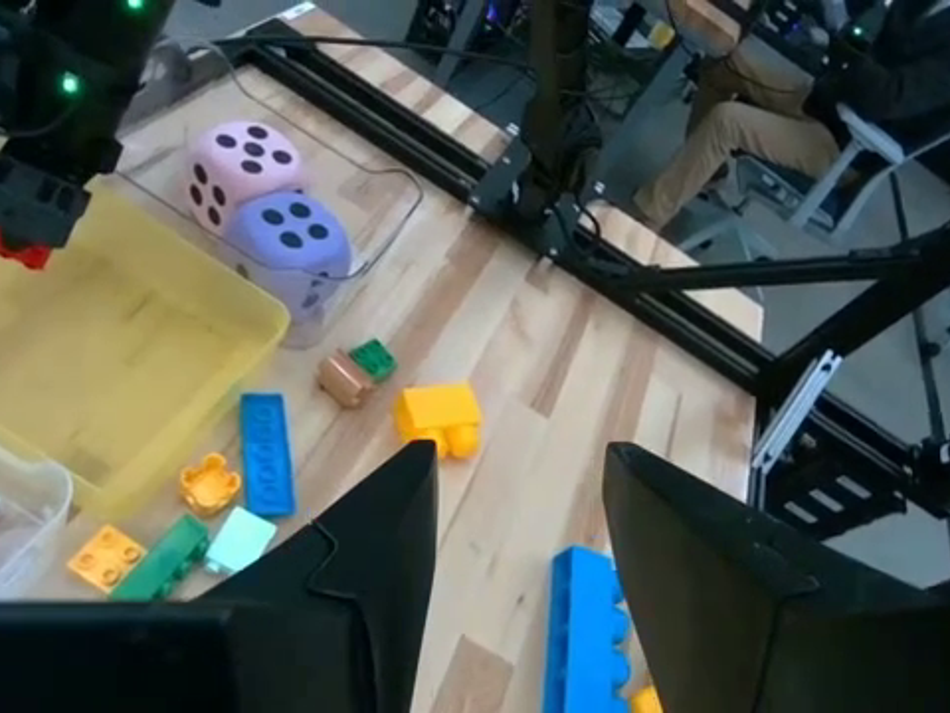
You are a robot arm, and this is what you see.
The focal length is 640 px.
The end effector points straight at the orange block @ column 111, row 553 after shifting 227 mm left and 184 mm down.
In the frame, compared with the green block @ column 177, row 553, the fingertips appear higher.
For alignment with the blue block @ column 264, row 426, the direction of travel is left.
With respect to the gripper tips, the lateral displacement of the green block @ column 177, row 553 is 189 mm left.
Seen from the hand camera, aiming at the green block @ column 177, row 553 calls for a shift down.
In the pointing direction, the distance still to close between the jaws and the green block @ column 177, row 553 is 228 mm.
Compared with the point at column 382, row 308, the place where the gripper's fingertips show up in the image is lower.
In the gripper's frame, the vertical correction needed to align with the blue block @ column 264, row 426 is 153 mm down.
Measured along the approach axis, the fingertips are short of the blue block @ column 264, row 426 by 337 mm.
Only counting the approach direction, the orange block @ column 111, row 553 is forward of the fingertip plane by 225 mm.
